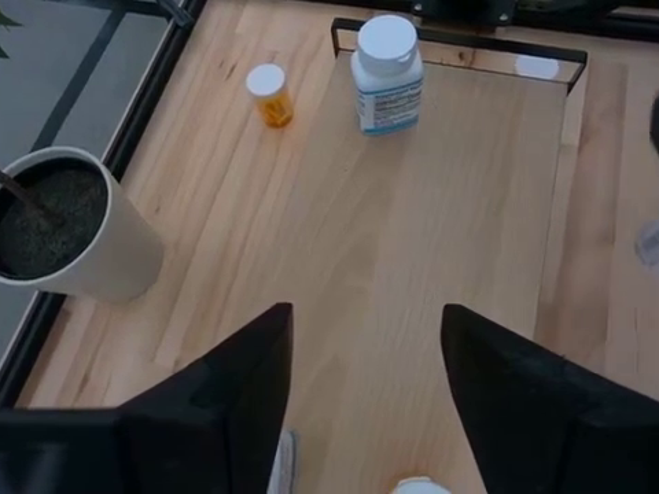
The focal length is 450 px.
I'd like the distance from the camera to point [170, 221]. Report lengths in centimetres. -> 52.7 centimetres
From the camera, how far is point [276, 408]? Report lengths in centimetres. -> 8.7 centimetres
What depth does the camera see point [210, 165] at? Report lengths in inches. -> 21.6 inches
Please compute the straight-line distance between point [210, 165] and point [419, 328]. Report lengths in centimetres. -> 35.6 centimetres
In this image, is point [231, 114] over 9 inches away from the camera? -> yes
